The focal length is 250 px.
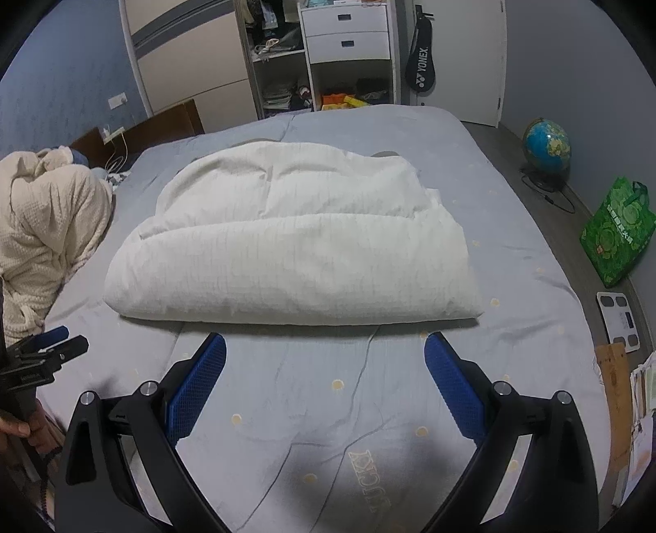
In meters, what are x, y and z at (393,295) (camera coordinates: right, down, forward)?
(0.068, 0.029, 0.250)

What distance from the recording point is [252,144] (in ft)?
1.077

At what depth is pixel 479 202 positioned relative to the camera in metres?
0.415

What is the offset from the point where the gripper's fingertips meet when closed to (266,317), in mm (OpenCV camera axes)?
(-69, 20, 145)

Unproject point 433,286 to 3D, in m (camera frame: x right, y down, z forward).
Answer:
(0.112, 0.021, 0.249)

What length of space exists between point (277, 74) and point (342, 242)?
1.908 m

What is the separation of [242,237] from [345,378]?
19.3cm

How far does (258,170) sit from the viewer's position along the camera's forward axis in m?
0.316

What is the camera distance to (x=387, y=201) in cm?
28.7

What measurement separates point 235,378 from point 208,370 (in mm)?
211

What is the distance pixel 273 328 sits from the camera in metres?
0.310

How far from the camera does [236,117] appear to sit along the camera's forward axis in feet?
4.579

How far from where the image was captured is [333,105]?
1.498m

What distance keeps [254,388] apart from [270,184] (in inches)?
9.90

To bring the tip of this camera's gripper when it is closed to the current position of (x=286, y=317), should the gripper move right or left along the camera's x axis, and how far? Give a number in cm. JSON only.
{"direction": "left", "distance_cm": 4.5}

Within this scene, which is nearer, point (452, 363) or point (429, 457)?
point (452, 363)

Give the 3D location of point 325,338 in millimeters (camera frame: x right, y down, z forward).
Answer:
(-1, 86, 294)

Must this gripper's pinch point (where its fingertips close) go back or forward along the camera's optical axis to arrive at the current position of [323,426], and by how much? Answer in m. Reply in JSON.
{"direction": "forward", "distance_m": 0.097}

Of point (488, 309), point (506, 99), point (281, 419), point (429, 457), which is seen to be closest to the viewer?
point (429, 457)

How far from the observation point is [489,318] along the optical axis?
26.4 centimetres

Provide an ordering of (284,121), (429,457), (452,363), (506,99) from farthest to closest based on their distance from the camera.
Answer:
(506,99)
(284,121)
(429,457)
(452,363)

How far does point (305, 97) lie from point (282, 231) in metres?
1.724

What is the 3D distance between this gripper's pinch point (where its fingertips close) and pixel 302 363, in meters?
0.167

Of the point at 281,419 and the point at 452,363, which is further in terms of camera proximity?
the point at 281,419

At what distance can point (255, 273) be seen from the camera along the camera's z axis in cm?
25.9

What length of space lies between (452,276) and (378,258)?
8.6 cm

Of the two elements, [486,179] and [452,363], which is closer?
[452,363]
